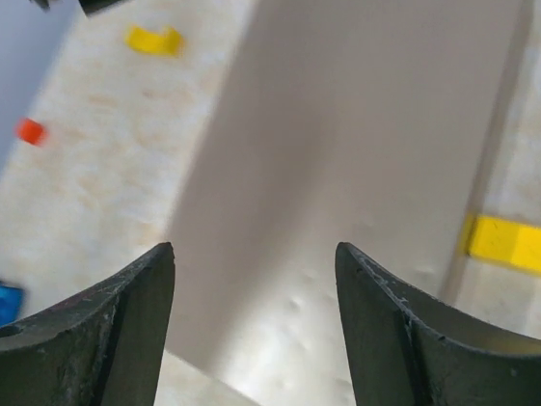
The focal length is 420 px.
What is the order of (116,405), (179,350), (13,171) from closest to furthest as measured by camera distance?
(116,405), (179,350), (13,171)

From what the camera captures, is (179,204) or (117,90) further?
(117,90)

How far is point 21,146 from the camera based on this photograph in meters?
0.59

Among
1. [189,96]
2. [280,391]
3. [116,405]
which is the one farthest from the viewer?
[189,96]

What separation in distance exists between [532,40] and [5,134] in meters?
0.69

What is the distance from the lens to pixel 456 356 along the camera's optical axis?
0.06 meters

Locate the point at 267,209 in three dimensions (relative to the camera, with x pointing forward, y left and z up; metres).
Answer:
(0.281, 0.002, -0.004)

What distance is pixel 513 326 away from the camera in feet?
0.82

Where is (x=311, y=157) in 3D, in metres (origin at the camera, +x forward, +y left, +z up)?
(0.276, -0.027, 0.030)

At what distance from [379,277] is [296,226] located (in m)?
0.16

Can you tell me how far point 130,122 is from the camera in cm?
48.6

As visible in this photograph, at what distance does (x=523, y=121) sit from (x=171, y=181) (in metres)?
0.31

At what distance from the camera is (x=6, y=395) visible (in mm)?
52

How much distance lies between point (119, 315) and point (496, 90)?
0.23 metres

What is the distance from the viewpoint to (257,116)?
0.31 metres

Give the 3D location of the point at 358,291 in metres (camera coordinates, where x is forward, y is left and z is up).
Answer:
(0.116, -0.024, -0.024)

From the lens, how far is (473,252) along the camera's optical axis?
0.824ft

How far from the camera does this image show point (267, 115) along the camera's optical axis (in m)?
0.30

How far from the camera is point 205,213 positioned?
30.4 cm

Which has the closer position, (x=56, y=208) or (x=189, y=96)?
(x=189, y=96)

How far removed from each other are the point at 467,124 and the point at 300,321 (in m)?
0.15

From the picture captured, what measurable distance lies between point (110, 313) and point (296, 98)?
0.24m

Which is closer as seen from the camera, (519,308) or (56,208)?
(519,308)
